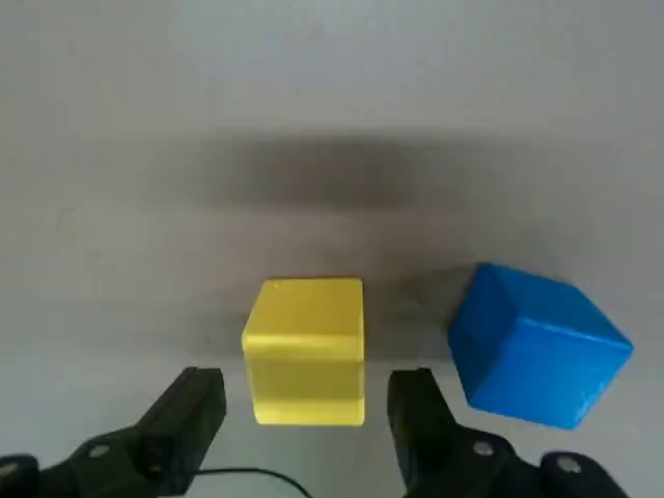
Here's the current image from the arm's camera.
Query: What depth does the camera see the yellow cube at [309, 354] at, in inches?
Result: 6.1
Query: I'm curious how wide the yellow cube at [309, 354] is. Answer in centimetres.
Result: 4.8
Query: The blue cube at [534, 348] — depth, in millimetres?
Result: 153
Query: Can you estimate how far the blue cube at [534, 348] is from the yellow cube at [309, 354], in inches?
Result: 3.4
